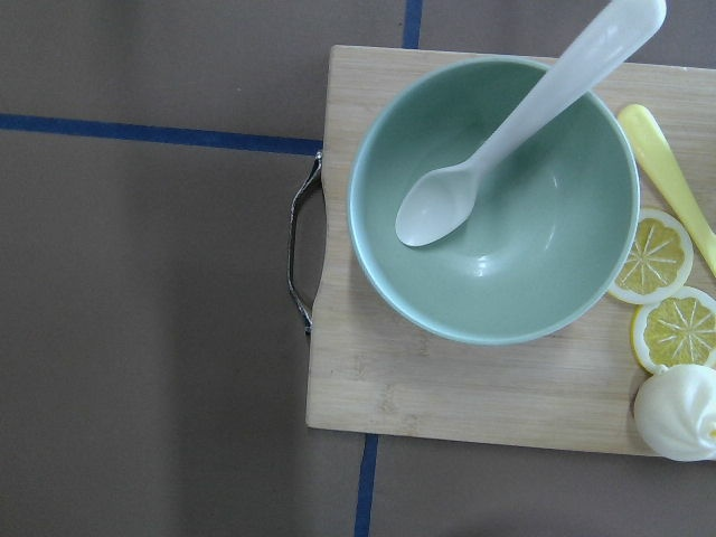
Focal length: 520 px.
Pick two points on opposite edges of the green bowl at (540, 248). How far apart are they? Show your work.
Actual size ≈ 13.6 cm
Opposite edges: (371, 129), (615, 275)
Size in the image = √((615 − 371)² + (275 − 129)²) = 284 px
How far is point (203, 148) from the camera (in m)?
0.334
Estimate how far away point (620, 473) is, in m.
0.340
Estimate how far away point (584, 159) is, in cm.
26.5
